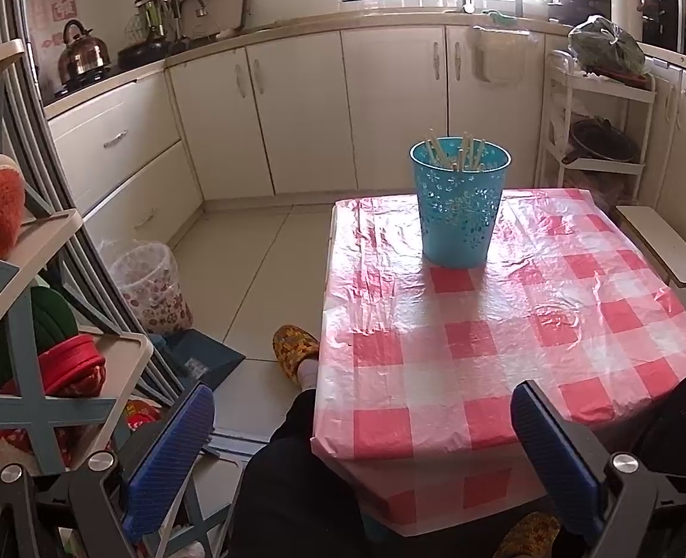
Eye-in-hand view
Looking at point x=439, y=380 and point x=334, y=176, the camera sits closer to point x=439, y=380.
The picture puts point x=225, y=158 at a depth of 150.3 centimetres.
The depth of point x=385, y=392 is 36.7 centimetres.
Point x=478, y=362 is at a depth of 38.2 centimetres.
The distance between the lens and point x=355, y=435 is 32.9 centimetres.
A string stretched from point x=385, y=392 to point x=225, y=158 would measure 142.2 centimetres.
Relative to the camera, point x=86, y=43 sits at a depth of 99.3 centimetres.
